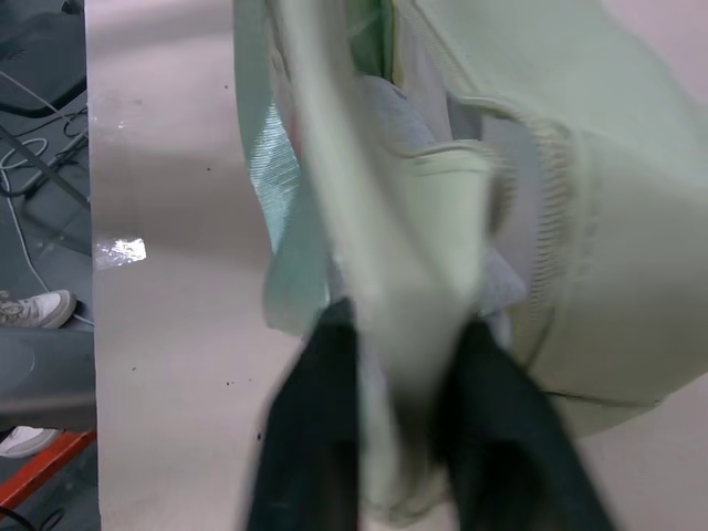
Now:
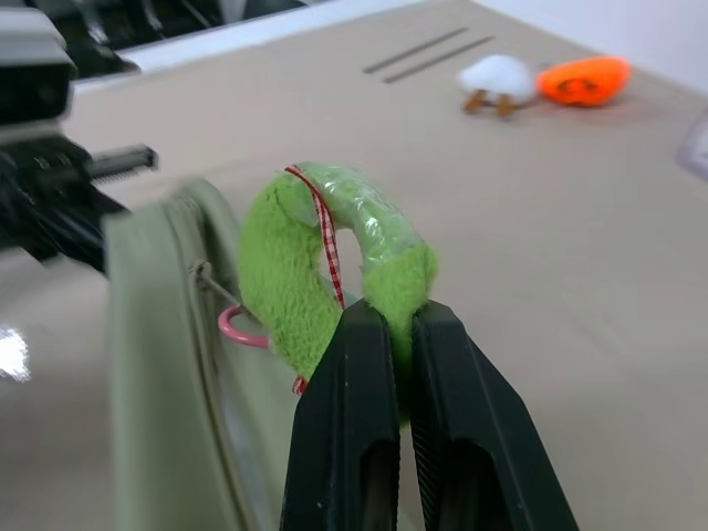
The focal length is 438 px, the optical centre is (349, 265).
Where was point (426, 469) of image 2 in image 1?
on the gripper
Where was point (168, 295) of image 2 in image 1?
out of view
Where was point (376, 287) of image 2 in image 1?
moved
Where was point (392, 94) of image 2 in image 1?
out of view
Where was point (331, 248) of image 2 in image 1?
out of view
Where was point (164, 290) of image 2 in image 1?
out of view
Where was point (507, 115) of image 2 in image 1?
out of view
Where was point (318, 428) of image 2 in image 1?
on the gripper
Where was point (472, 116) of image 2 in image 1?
out of view
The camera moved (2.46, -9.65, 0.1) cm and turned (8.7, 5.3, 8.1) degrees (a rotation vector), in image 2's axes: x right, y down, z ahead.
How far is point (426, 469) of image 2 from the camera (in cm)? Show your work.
In image 1: it moves with the camera, so can't triangulate
Estimated depth ≈ 7.0 cm
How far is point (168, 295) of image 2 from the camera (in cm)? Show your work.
In image 1: out of view, so can't triangulate
Estimated depth ≈ 15.3 cm
